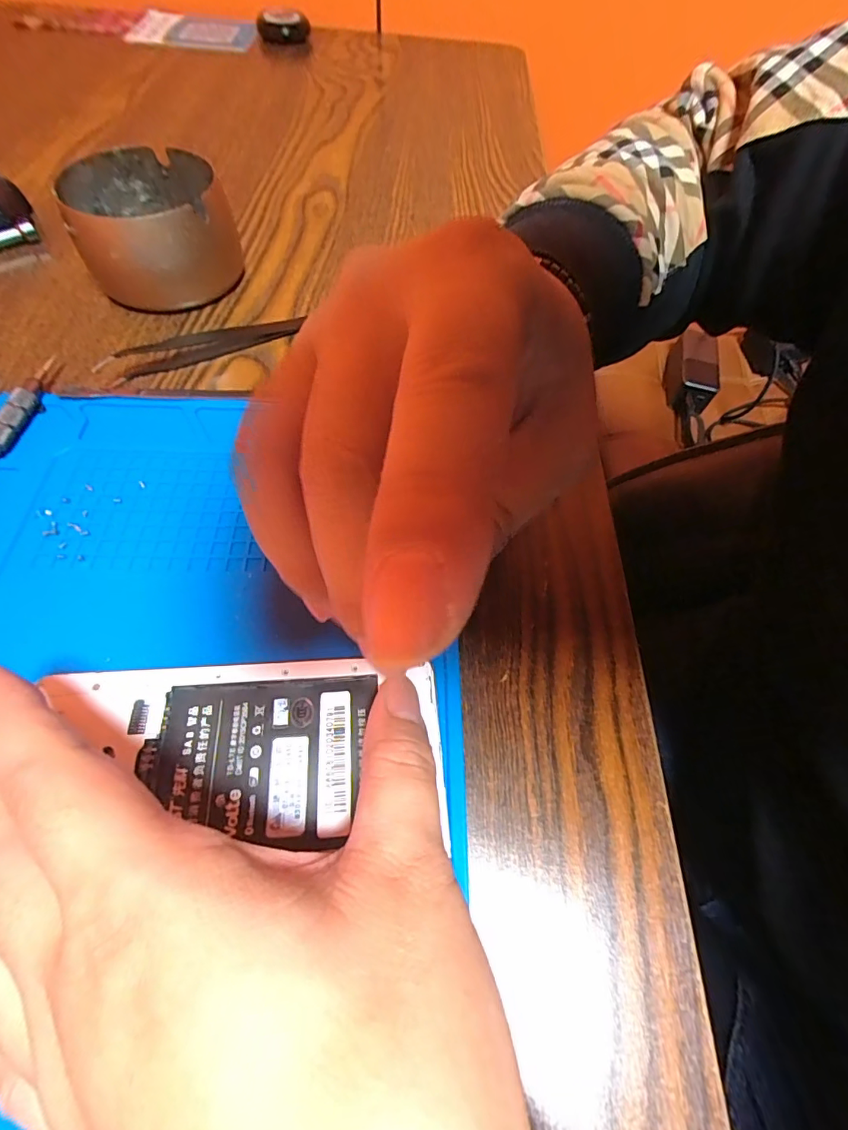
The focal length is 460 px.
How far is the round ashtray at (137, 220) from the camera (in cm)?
27.8
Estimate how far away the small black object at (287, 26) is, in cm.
50.3
